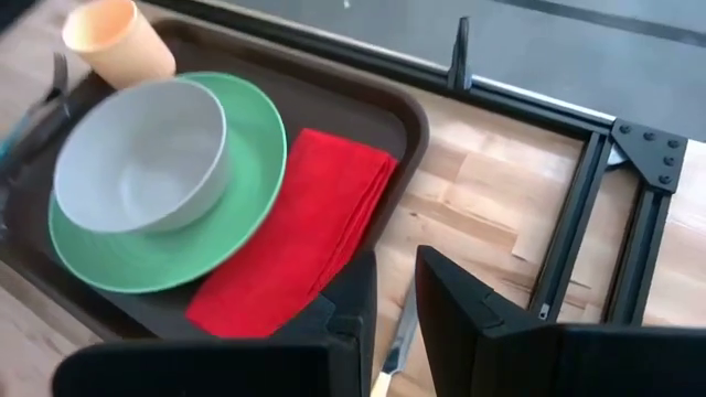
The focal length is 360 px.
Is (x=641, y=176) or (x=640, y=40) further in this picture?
(x=640, y=40)

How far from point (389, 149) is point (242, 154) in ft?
0.53

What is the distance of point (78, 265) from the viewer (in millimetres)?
327

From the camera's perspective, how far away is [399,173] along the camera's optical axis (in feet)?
1.16

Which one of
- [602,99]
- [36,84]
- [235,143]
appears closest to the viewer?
[235,143]

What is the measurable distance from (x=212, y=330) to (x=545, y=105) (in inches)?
15.03

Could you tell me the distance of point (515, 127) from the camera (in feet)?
1.20

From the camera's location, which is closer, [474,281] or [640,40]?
[474,281]

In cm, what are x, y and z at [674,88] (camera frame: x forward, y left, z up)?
(132.4, -118.5, 41.4)

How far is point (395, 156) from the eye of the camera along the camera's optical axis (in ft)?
1.23

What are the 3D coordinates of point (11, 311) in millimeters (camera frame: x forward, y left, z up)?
(353, 348, -113)

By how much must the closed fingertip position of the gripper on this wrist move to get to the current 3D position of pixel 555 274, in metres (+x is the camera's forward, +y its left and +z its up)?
(0.179, -0.150, -0.043)

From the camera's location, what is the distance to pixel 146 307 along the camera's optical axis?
13.17 inches

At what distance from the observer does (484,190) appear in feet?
1.12

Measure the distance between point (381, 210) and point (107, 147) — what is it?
0.951 ft

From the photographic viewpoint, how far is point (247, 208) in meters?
0.36

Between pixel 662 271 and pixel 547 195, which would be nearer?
pixel 662 271

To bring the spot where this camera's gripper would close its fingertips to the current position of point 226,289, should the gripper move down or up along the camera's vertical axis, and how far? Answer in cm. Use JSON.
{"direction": "down", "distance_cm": 6.4}

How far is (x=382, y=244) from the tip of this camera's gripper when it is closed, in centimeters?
22.5

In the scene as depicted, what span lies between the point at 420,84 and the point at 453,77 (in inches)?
1.49

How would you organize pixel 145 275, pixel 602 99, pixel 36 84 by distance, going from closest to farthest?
1. pixel 145 275
2. pixel 36 84
3. pixel 602 99

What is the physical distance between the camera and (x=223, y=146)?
31.3cm

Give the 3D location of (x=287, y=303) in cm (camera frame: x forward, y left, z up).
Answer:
(30.8, 6.2, -9.1)

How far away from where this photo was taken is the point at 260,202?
13.90 inches

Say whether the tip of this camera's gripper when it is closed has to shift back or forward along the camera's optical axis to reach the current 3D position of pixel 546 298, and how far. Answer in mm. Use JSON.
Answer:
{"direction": "forward", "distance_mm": 172}

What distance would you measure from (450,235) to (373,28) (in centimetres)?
161.6

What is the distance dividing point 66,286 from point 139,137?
0.545ft
